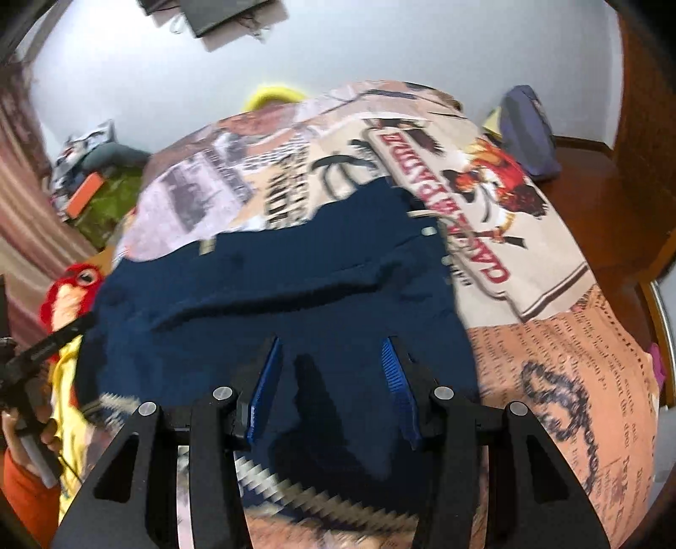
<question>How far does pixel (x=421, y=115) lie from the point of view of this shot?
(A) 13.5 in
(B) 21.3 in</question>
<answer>(A)</answer>
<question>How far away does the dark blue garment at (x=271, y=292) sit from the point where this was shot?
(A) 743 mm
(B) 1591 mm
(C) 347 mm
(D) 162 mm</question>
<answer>(D)</answer>
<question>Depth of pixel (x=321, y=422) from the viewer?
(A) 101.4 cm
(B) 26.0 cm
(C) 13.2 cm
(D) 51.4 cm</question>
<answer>(C)</answer>
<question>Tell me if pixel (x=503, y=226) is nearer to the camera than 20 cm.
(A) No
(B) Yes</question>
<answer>(A)</answer>
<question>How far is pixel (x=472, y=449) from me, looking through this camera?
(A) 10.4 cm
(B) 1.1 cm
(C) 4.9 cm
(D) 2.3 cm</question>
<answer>(C)</answer>
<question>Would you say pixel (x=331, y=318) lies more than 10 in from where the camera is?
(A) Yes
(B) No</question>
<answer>(B)</answer>
